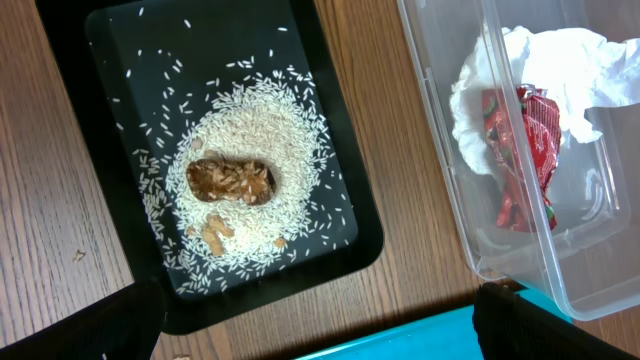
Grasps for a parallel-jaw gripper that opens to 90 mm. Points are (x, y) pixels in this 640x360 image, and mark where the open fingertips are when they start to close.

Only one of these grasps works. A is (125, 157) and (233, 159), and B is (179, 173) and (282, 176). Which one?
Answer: B

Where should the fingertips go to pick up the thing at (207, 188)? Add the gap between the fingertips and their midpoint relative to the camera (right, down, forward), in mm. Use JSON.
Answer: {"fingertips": [[231, 212], [234, 148]], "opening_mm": 53, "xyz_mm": [-73, 0, 272]}

